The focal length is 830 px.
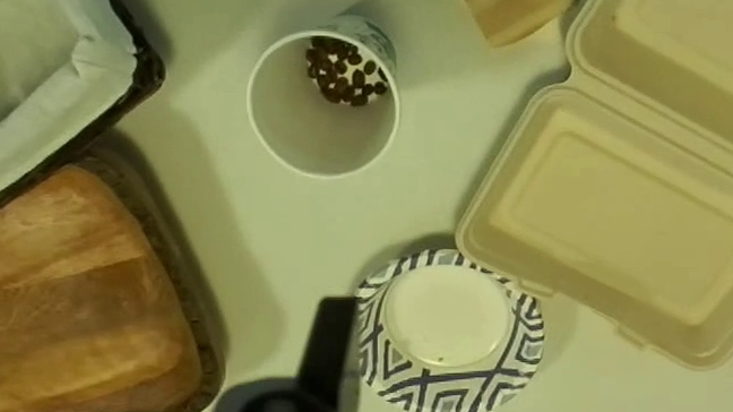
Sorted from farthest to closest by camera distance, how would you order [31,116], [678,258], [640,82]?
[678,258]
[640,82]
[31,116]

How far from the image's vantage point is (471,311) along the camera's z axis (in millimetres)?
646

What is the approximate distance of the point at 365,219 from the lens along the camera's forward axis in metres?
0.63

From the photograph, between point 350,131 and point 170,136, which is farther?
point 170,136

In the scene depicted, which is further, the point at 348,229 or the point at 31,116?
the point at 348,229

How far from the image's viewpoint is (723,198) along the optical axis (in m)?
0.57

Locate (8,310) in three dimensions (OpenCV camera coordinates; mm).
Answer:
(-279, 83, 668)

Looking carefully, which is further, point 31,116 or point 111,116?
point 111,116

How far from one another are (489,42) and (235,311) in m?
0.30

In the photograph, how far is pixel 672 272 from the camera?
606 mm

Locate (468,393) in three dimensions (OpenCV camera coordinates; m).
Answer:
(0.082, 0.149, 0.651)

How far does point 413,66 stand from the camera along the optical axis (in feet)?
1.90

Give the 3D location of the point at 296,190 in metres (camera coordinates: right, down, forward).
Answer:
(-0.051, -0.011, 0.628)

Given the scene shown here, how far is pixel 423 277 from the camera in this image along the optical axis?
2.098 ft

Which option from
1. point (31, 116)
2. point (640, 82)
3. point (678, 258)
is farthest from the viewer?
point (678, 258)

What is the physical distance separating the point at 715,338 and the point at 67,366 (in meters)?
0.51

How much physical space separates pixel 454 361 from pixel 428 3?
28.3 cm

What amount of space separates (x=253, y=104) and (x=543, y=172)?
0.22m

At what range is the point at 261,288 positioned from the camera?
667mm

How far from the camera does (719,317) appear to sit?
608 millimetres

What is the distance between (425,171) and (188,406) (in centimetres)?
26.2

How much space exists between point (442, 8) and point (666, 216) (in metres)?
0.22

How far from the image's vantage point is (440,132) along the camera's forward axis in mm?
593
